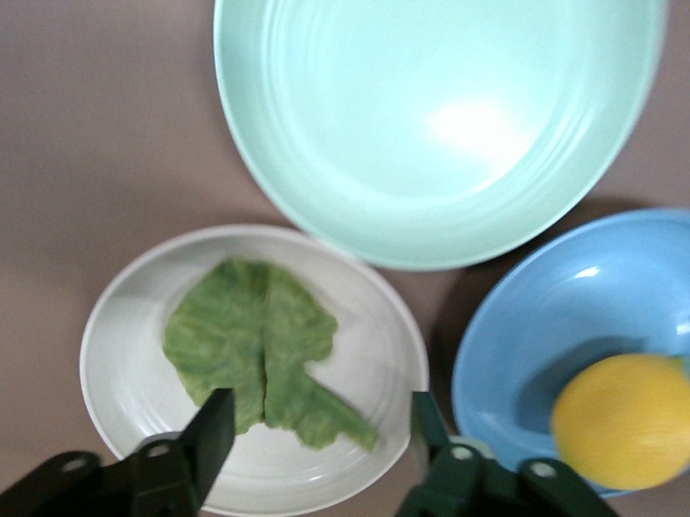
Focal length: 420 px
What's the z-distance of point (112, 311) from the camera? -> 22.5 centimetres
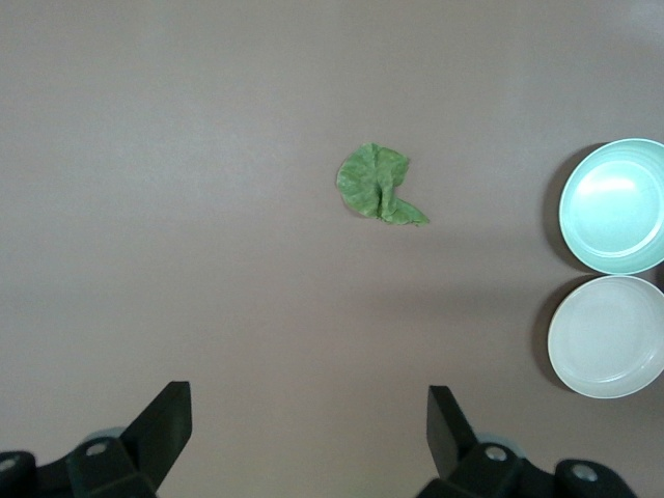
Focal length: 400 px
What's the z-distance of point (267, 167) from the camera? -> 59.4 centimetres
